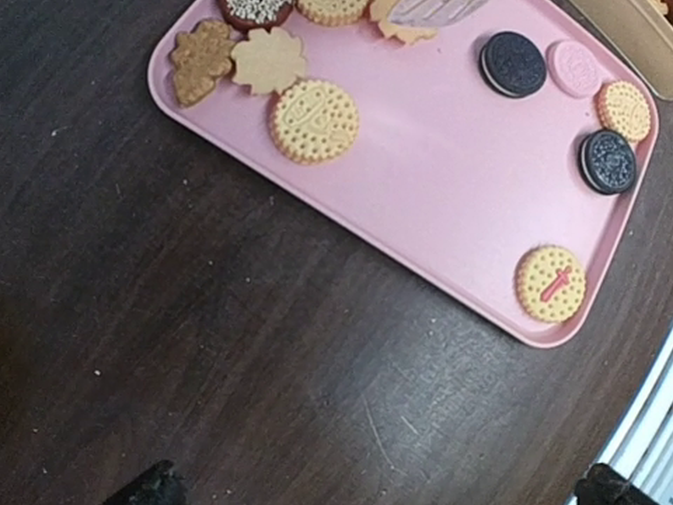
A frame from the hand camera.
With pixel x increasing to the right, is the image centre's x minus the pink tray at (x=459, y=178)'s x-coordinate negative or positive? negative
Suppose two copies of the pink cookie at (x=571, y=62) slid sideways at the same speed in opposite directions. Which way, right or left, is the one that exits the photo last going? left
Which edge of the photo, right or left, is the pink cookie at (x=571, y=62) farther from? left
Which direction, right or left, would a camera pan that heads toward the pink tray at (x=459, y=178)? right
